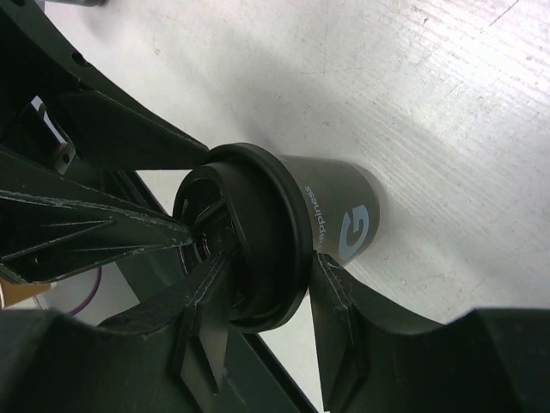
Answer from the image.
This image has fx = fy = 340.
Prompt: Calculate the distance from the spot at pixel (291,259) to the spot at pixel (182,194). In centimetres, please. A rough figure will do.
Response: 7

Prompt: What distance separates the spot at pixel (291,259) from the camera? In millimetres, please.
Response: 135

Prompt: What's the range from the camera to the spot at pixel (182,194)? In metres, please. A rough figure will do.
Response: 0.17

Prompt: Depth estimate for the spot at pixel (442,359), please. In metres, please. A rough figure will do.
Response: 0.04

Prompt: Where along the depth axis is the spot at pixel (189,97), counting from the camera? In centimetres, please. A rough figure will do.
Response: 32

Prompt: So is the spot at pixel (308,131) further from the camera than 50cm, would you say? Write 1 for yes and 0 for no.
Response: 0

